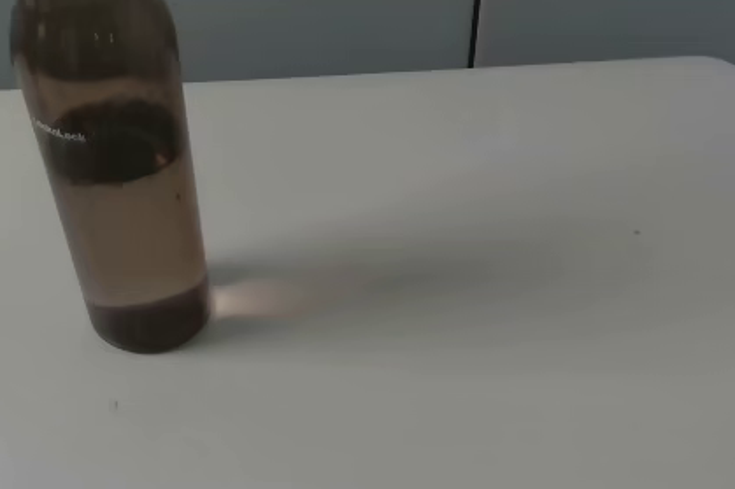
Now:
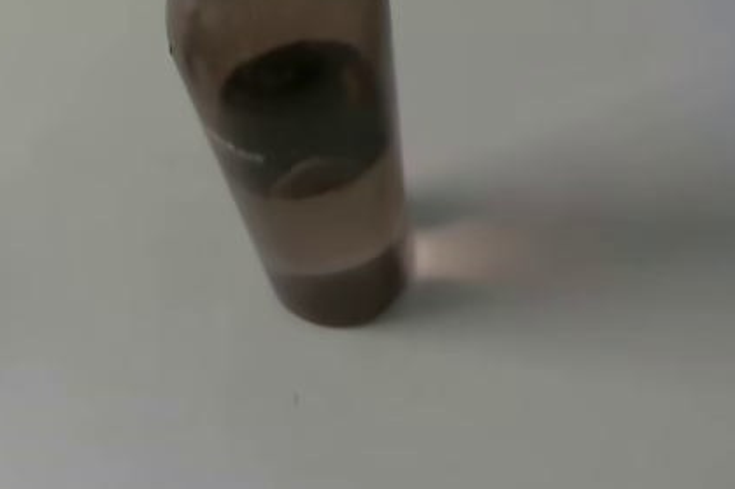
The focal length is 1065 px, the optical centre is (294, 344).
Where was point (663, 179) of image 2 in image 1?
[408, 245]
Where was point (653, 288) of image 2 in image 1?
[408, 313]
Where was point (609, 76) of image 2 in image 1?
[361, 185]
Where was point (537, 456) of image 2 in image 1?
[326, 432]
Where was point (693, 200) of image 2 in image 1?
[432, 257]
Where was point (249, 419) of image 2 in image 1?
[73, 425]
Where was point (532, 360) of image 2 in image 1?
[317, 366]
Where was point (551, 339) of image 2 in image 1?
[331, 351]
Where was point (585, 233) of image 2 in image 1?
[351, 282]
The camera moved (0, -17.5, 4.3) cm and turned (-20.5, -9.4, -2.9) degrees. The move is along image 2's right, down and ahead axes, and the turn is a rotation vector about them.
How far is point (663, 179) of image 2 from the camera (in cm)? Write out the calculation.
In image 1: (408, 245)
Lens distortion: small
Corrected for the turn = (408, 245) rotated by (20.5, 9.4, 2.9) degrees = (630, -171)
Shift in y = -171 − 179 = -350 px
Pixels from centre = -171 − 344 = -515 px
Depth = (focal length × move down − pixels from centre × move ahead) ÷ shift = (1065 × (-17.5) − (-515) × 4.3) ÷ (-350) = (-18637.5 − (-2214.5)) ÷ (-350) = -16423 ÷ (-350) = 46.9 cm
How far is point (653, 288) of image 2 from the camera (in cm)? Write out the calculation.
In image 1: (408, 313)
Lens distortion: small
Corrected for the turn = (408, 313) rotated by (20.5, 9.4, 2.9) degrees = (620, -87)
Shift in y = -87 − 288 = -375 px
Pixels from centre = -87 − 344 = -431 px
Depth = (focal length × move down − pixels from centre × move ahead) ÷ shift = (1065 × (-17.5) − (-431) × 4.3) ÷ (-375) = (-18637.5 − (-1853.3)) ÷ (-375) = -16784.2 ÷ (-375) = 44.8 cm
